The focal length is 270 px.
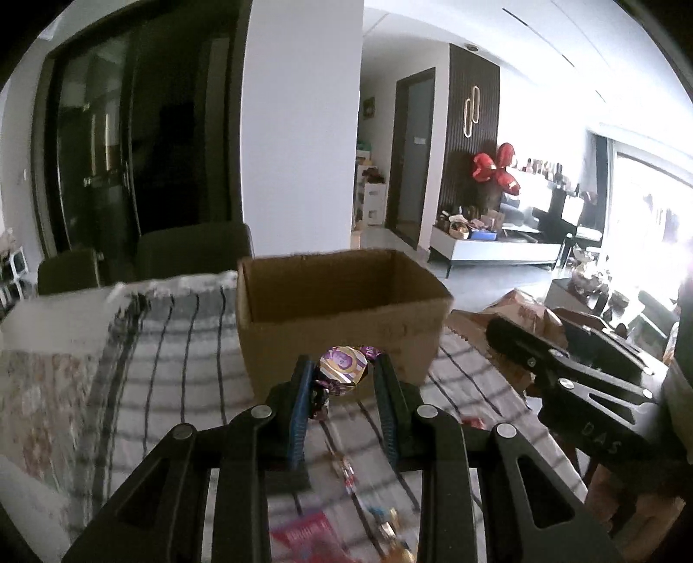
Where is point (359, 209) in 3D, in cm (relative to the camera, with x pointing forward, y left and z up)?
(358.6, -22.4, 118.0)

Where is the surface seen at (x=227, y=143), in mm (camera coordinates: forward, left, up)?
(1086, 583, 755)

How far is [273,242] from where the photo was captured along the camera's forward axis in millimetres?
1401

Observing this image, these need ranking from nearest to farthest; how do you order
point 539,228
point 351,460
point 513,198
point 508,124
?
point 351,460, point 508,124, point 513,198, point 539,228

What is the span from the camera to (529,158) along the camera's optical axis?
7.176 ft

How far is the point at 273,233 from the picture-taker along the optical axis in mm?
1375

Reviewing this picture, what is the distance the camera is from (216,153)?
1.182m

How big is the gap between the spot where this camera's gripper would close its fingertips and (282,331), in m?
0.116

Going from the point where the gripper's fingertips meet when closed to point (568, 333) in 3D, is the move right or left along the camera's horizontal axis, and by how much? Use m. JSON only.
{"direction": "right", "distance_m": 0.152}

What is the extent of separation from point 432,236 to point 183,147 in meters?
2.223

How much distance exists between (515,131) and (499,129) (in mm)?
263

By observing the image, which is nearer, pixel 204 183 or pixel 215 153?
pixel 215 153

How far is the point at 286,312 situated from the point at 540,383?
0.345 metres

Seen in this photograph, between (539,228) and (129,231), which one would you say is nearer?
(129,231)

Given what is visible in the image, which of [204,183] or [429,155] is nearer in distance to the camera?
[204,183]

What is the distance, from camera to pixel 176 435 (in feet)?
0.193

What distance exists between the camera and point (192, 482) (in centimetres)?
4.8

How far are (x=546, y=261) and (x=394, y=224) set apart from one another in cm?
212.7

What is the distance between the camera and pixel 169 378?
329 millimetres

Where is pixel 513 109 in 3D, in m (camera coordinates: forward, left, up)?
(1.926, -1.857, 2.014)

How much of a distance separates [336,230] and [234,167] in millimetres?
660

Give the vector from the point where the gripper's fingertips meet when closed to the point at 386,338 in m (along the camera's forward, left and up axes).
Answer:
(0.147, -0.045, -0.012)

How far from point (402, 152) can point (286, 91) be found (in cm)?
246.9

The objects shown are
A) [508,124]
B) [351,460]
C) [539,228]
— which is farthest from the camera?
[539,228]

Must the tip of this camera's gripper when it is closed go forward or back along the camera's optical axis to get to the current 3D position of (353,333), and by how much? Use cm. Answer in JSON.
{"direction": "forward", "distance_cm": 12.8}

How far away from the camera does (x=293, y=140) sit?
114.9 cm

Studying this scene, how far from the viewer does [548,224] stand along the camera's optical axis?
2.715m
